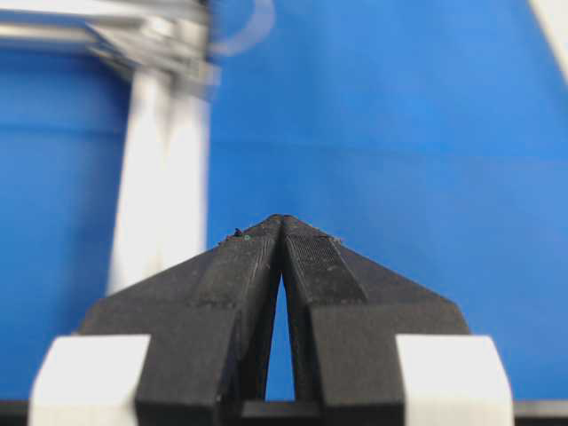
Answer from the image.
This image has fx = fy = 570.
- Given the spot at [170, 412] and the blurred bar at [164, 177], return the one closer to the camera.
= spot at [170, 412]
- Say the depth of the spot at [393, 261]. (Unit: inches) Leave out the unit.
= 10.9
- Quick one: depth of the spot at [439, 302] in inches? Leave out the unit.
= 3.0
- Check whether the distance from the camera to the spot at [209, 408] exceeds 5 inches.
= No
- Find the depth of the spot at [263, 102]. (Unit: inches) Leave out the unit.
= 12.8
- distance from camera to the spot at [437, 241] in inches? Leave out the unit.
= 11.4
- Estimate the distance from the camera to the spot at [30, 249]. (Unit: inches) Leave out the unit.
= 9.5
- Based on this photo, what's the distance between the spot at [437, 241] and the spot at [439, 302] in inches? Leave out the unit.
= 8.8
